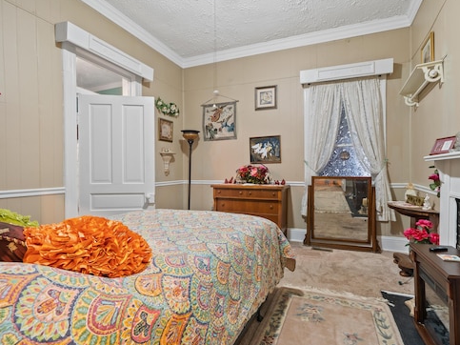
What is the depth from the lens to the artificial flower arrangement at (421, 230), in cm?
207.8
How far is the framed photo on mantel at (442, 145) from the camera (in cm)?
183.8
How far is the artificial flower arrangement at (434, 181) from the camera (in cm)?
207.0
